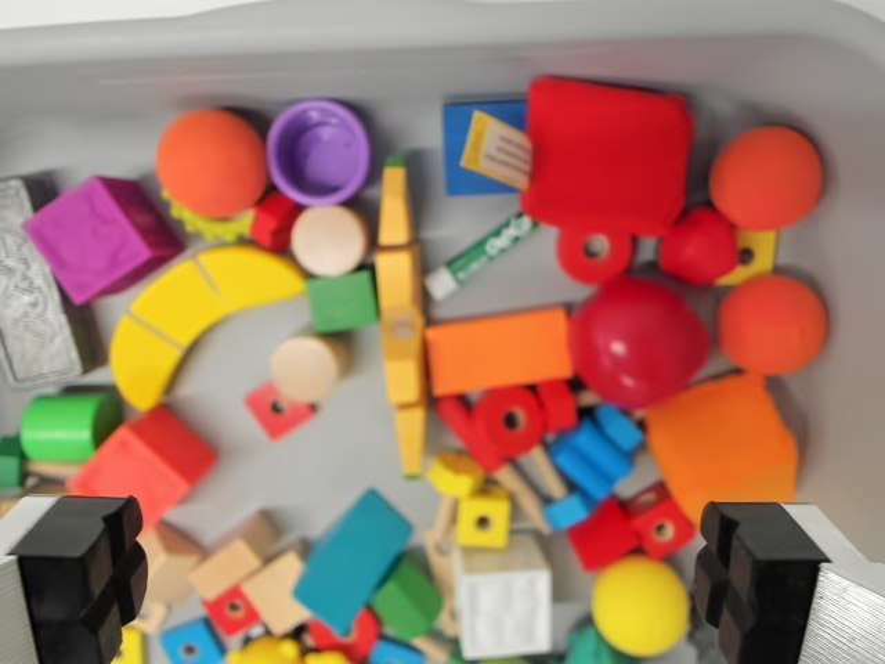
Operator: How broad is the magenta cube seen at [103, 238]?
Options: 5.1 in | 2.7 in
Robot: 2.7 in
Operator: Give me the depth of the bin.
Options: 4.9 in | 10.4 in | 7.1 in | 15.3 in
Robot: 15.3 in
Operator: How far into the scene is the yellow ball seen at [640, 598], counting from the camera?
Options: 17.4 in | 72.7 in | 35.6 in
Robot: 17.4 in
